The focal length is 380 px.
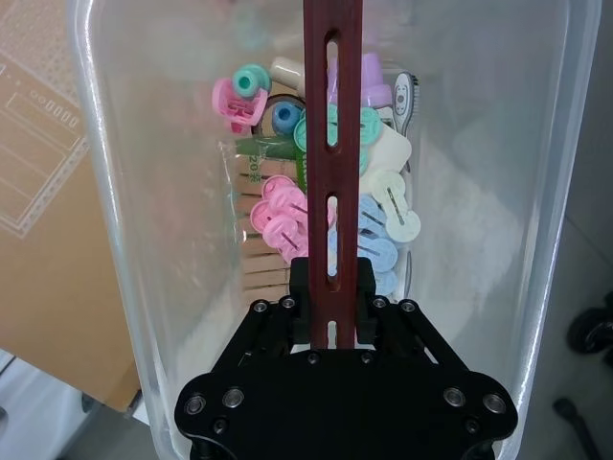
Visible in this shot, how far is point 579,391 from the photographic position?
4.696 feet

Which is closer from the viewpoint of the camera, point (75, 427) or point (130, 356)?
point (130, 356)

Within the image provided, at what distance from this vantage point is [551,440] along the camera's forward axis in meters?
1.51

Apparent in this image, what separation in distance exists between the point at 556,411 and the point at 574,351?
0.28 metres

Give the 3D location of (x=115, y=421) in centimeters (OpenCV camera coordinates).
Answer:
(-50.5, 50.9, 99.4)

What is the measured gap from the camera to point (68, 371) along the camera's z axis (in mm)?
483

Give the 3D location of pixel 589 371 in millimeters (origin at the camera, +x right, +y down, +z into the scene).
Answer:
(1071, 529, 1400)

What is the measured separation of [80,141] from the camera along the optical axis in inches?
17.58

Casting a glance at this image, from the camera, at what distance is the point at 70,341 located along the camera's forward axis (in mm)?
478

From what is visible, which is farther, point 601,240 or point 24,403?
point 601,240

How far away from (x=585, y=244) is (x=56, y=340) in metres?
1.47

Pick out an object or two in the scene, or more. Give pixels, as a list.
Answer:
- bar handle [332,144]

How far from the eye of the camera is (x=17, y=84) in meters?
0.41

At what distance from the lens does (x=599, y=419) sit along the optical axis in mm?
1478

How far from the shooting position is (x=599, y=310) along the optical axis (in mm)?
1322

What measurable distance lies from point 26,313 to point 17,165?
18.3cm

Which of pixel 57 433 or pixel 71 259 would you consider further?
pixel 57 433

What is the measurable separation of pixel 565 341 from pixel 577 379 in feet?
0.61
